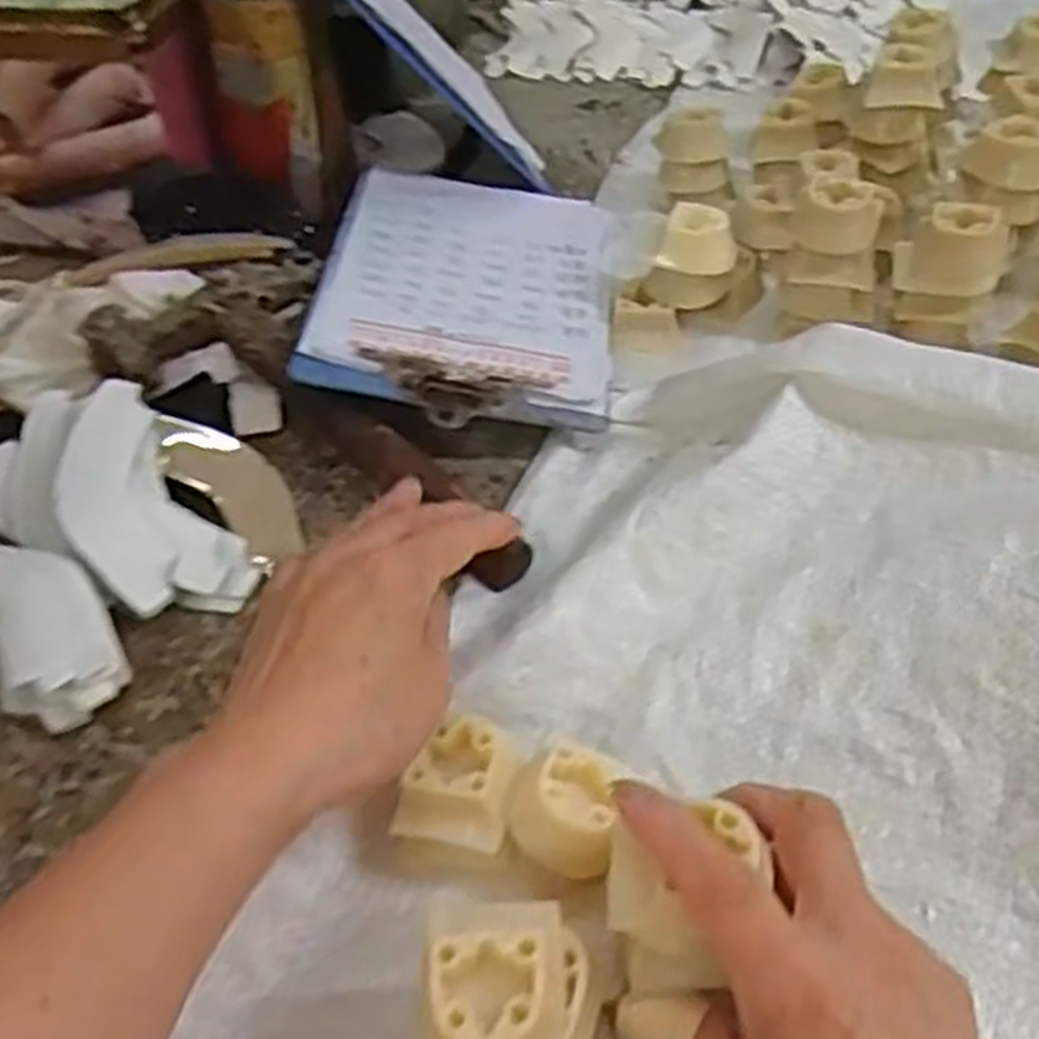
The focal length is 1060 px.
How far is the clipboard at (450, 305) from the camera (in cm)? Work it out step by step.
Edge pixels: (305, 317), (612, 367)
Real size ≈ 16.5 cm
Size in the image = √((612 - 305)² + (367 - 317)²) = 311 px
Distance from the camera = focal length · real size / size in the image = 1060 · 16.5 / 311 = 56.2 cm
